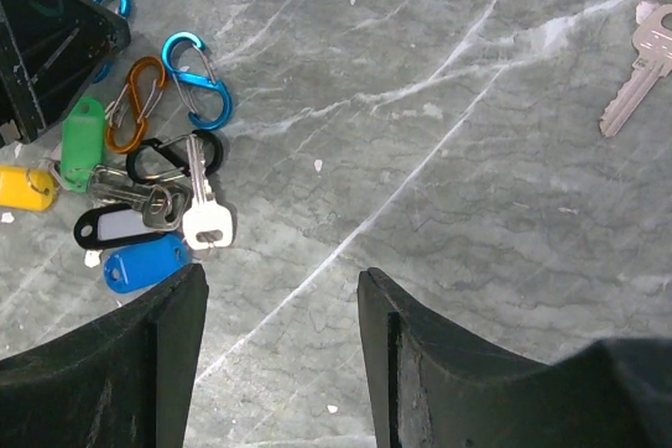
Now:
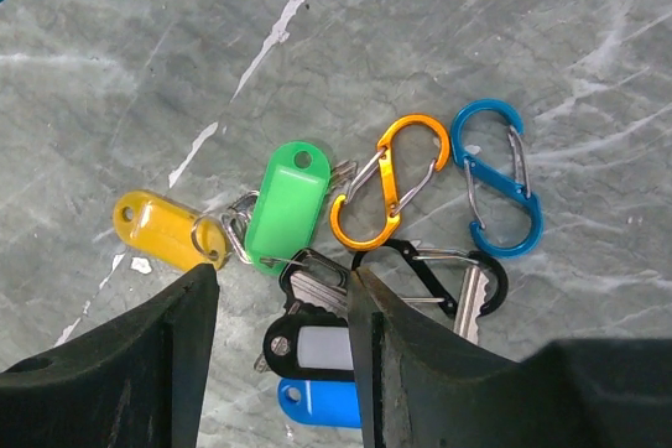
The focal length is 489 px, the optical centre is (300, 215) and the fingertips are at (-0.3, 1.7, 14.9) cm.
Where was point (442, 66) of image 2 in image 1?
[154, 25]
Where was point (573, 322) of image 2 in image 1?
[272, 159]
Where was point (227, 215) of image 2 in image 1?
[51, 162]
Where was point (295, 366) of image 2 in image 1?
[95, 241]
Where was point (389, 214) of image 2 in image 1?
[137, 122]
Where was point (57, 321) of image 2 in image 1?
out of view
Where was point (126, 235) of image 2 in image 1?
out of view
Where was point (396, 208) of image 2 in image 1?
[140, 117]
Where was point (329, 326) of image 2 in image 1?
[119, 210]
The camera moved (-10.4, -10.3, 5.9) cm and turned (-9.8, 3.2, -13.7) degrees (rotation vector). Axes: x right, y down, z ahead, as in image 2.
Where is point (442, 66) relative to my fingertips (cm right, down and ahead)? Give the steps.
Match in image 1: (154, 25)
Lens distortion: small
Corrected for the turn = (154, 25) rotated by (9.8, -3.2, 13.7) degrees = (174, -120)
Disparity in x = 174 - 442 = -268 px
Pixels from centre = 174 - 300 = -126 px
Depth = (focal length * move right - pixels from centre * move ahead) / disparity = (489 * (-10.4) - (-126) * 5.9) / (-268) = (-5085.6 - (-743.4)) / (-268) = -4342.2 / (-268) = 16.2 cm
Right of the camera = (x - centre x) * depth / focal length = (442 - 300) * 16.2 / 489 = 4.7 cm
Down from the camera = (y - centre y) * depth / focal length = (66 - 215) * 16.2 / 489 = -4.9 cm
From the fingertips = (right, down, depth) - fingertips = (4.7, -4.9, 16.2) - (-0.3, 1.7, 14.9) = (5.0, -6.6, 1.3) cm
Between the fingers? no
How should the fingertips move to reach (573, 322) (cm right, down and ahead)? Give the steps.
Match in image 1: (272, 159)
Lens distortion: small
Corrected for the turn = (272, 159) rotated by (9.8, -3.2, 13.7) degrees = (268, 63)
Disparity in x = 268 - 573 = -305 px
Pixels from centre = 268 - 300 = -32 px
Depth = (focal length * move right - pixels from centre * move ahead) / disparity = (489 * (-10.4) - (-32) * 5.9) / (-305) = (-5085.6 - (-188.8)) / (-305) = -4896.8 / (-305) = 16.1 cm
Right of the camera = (x - centre x) * depth / focal length = (573 - 300) * 16.1 / 489 = 9.0 cm
Down from the camera = (y - centre y) * depth / focal length = (322 - 215) * 16.1 / 489 = 3.5 cm
From the fingertips = (right, down, depth) - fingertips = (9.0, 3.5, 16.1) - (-0.3, 1.7, 14.9) = (9.3, 1.8, 1.2) cm
Between the fingers? no
